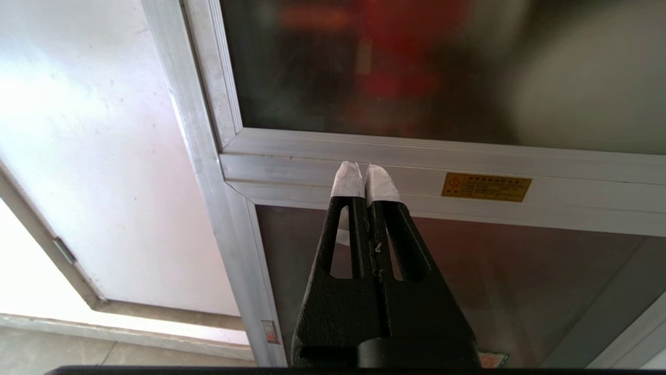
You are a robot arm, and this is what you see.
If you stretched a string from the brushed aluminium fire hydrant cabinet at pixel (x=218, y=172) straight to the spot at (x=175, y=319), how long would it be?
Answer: 87.7cm
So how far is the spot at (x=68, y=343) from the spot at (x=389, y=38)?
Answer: 150.2cm
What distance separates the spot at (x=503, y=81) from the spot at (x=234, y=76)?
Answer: 26.6cm
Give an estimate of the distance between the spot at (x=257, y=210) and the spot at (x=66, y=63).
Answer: 47.1cm
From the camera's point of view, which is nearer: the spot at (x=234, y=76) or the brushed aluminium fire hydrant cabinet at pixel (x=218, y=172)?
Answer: The spot at (x=234, y=76)
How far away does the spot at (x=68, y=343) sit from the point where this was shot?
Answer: 119.7cm
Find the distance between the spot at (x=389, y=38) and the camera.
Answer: 31.3cm
